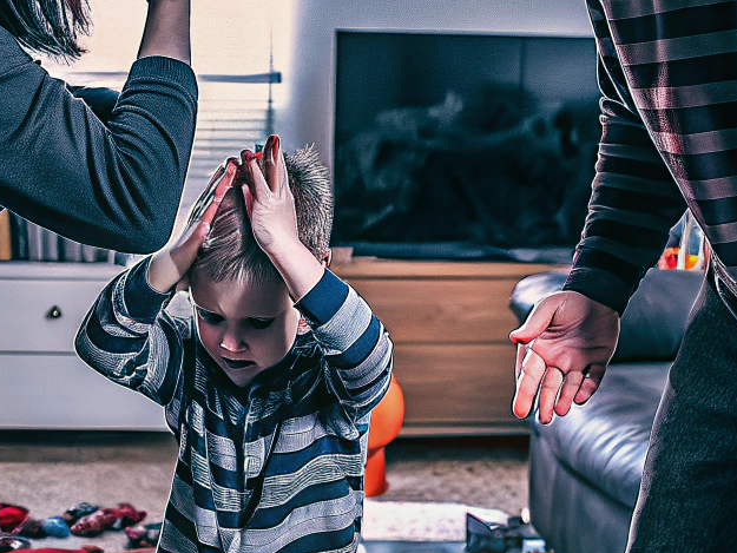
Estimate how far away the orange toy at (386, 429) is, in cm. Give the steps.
Edge pixels: (393, 376), (373, 496)
True span: about 33.0 cm
Apparent span = sqrt((393 - 373)^2 + (496 - 376)^2) = 122 px
Focal length: about 1130 px
Depth = focal length * true span / apparent span = 1130 * 33.0 / 122 = 305.7 cm
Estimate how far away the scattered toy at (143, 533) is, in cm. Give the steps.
Edge pixels: (123, 530), (161, 530)
True span: about 9.1 cm
Apparent span = 161 - 123 = 38 px
Depth = focal length * true span / apparent span = 1130 * 9.1 / 38 = 270.6 cm
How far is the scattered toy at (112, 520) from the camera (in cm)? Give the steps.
Edge pixels: (70, 531), (145, 510)
True span: about 19.5 cm
Apparent span = sqrt((145 - 70)^2 + (531 - 510)^2) = 78 px
Depth = focal length * true span / apparent span = 1130 * 19.5 / 78 = 282.5 cm
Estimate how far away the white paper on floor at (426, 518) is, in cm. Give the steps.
Edge pixels: (363, 511), (507, 519)
True span: about 36.7 cm
Apparent span = sqrt((507 - 363)^2 + (519 - 511)^2) = 144 px
Depth = focal length * true span / apparent span = 1130 * 36.7 / 144 = 288.0 cm
